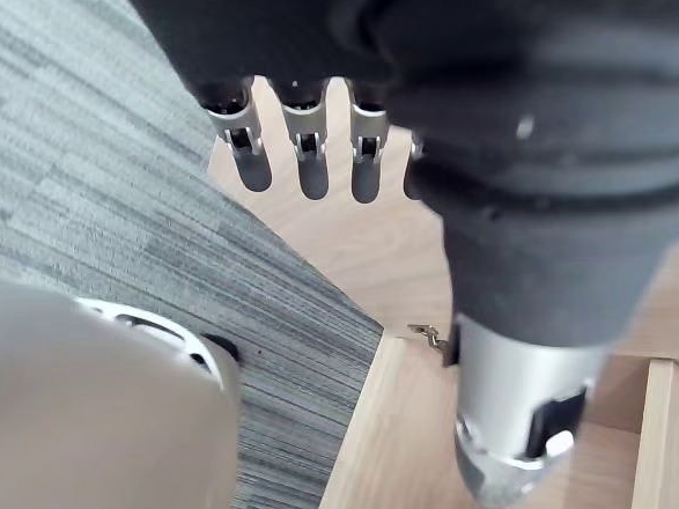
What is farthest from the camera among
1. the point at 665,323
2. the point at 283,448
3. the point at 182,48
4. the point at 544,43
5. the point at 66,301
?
the point at 283,448

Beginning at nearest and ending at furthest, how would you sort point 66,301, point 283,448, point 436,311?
point 66,301
point 436,311
point 283,448

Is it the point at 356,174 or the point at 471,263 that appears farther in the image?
the point at 356,174

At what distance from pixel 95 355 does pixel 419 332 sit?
48.2 cm

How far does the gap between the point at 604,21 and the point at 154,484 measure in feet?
0.516

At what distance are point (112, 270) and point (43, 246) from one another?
0.085 meters

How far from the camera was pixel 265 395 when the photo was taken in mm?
583

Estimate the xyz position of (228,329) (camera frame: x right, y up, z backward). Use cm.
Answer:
(-17.7, -12.0, -57.5)

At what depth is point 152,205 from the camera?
1.841 ft

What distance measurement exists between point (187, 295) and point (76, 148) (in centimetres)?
26.2

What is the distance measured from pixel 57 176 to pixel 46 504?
1.828 feet

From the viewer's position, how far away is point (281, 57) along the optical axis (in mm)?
64

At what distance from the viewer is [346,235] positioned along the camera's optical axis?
431 mm

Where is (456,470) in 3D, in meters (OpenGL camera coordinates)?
(0.213, -0.392, -0.627)

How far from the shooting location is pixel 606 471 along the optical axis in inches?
21.99

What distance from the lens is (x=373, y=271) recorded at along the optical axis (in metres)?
0.475

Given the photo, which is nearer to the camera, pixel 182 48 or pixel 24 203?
pixel 182 48

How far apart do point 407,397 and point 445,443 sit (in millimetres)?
116

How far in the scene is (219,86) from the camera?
0.109 m

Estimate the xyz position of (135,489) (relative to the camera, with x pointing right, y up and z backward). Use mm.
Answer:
(-64, -74, -113)

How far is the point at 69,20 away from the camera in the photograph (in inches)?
21.86

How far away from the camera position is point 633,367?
0.320m
